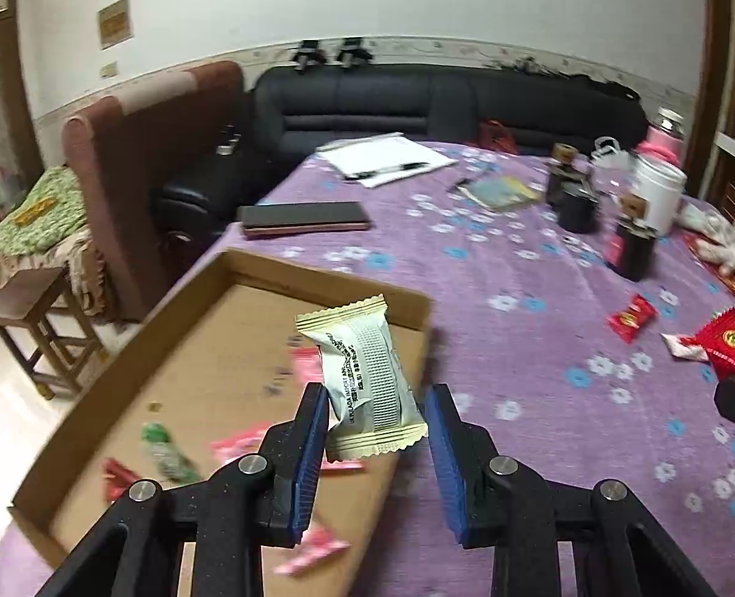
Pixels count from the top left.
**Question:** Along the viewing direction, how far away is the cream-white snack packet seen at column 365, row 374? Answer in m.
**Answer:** Somewhere near 0.117m.

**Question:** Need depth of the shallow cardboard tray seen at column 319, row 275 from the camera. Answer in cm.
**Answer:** Its depth is about 31.7cm.

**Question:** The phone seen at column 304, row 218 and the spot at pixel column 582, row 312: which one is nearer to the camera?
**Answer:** The spot at pixel column 582, row 312 is the nearer one.

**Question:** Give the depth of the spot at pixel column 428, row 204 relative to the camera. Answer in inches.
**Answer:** Estimated at 19.8in.

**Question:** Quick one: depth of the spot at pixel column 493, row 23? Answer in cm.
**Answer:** I'd say 125.3cm.

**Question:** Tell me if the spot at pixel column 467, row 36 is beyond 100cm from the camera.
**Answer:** Yes.

